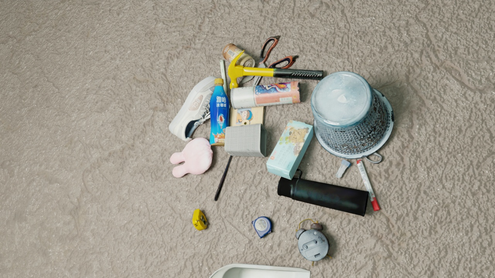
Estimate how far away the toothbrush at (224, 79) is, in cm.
121.5
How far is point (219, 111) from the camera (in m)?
1.11
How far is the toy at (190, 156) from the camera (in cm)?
116.7
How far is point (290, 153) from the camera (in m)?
1.01
